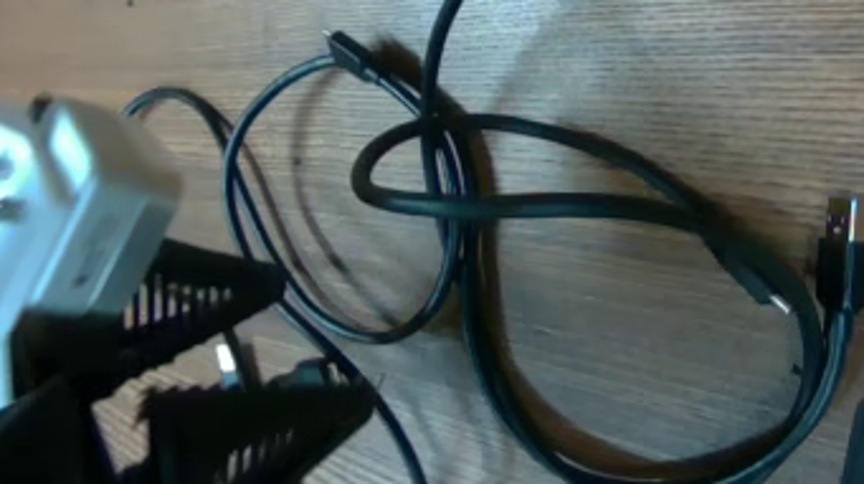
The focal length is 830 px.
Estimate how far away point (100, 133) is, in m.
0.195
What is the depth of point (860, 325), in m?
0.232
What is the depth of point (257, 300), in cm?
29.9
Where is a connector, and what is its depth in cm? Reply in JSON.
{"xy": [844, 249], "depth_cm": 23.0}
